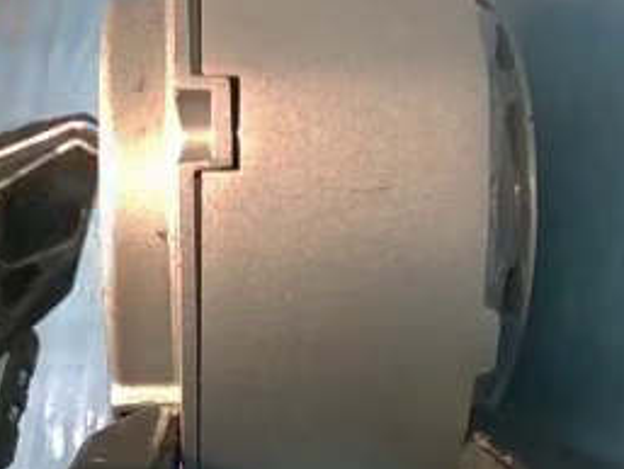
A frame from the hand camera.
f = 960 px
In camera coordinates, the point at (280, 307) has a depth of 8.2 cm.
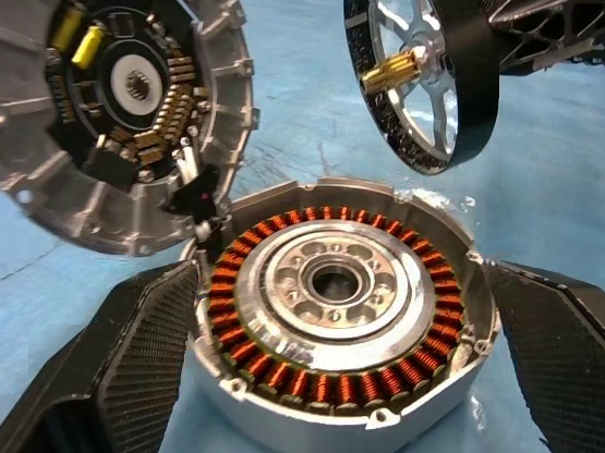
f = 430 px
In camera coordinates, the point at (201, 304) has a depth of 12.3 cm.
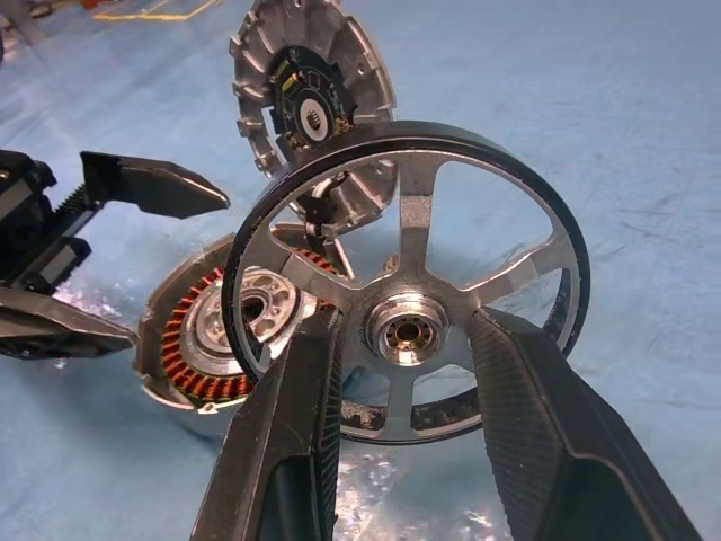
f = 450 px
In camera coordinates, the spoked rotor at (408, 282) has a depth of 9.6 cm.
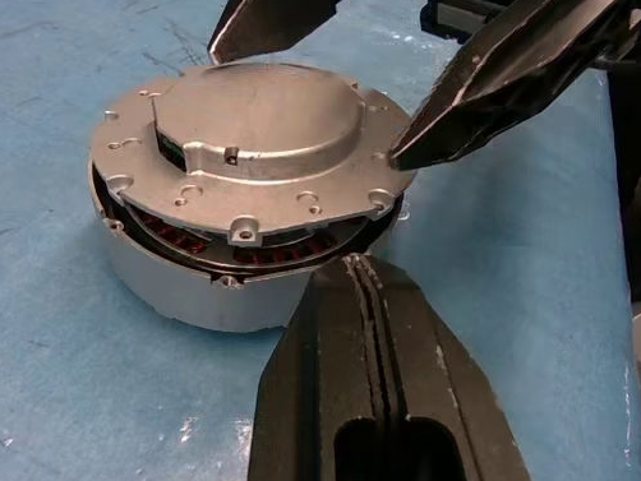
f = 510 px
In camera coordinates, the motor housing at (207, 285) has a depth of 12.2 cm.
